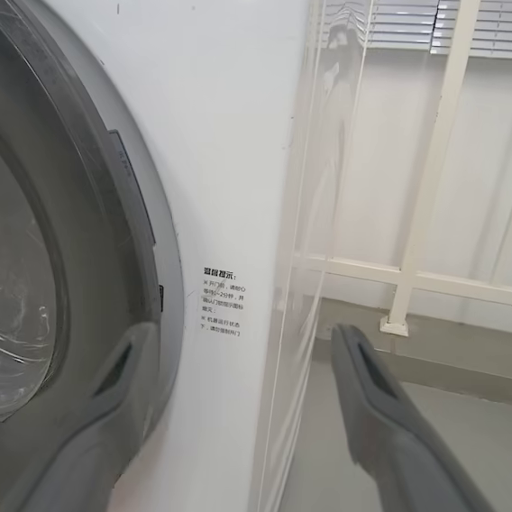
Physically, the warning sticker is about 4.7 cm in length.
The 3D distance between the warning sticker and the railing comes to 83.3 cm.
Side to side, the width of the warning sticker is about 3.2 cm.
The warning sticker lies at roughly 29.9 cm from the camera.
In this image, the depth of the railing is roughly 95.0 cm.
